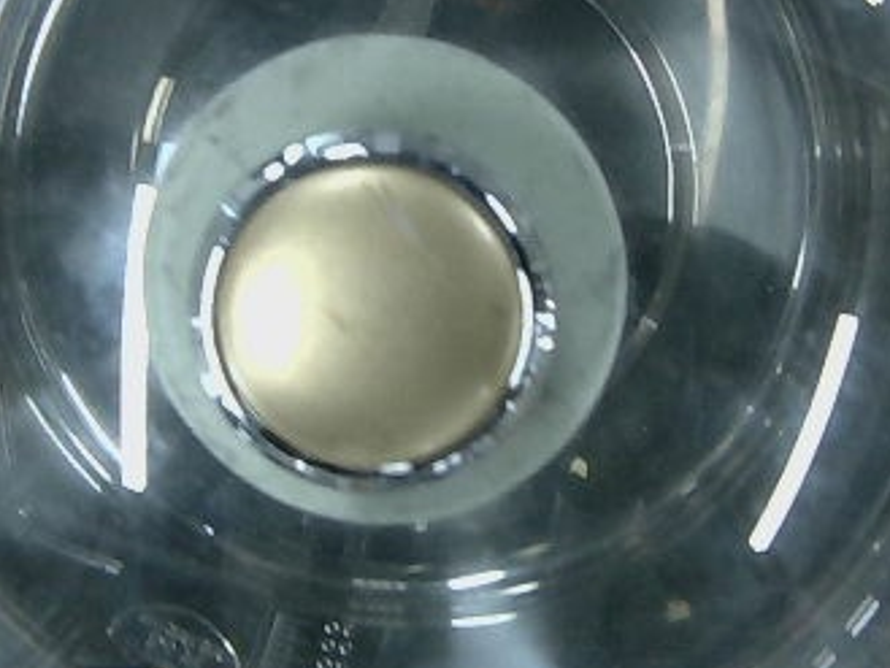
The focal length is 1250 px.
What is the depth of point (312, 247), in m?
0.149
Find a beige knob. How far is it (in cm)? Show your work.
Pixel: (366, 293)
Endpoints: (221, 354), (520, 279)
Apparent size = sqrt((520 - 221)^2 + (354 - 279)^2) = 308 px
True size ≈ 3.7 cm
Depth = focal length * true size / apparent size = 1250 * 3.7 / 308 = 15.0 cm
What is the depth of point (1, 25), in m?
0.251
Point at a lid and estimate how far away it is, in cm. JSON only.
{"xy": [396, 193], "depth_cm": 14.9}
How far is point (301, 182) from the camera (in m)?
0.150
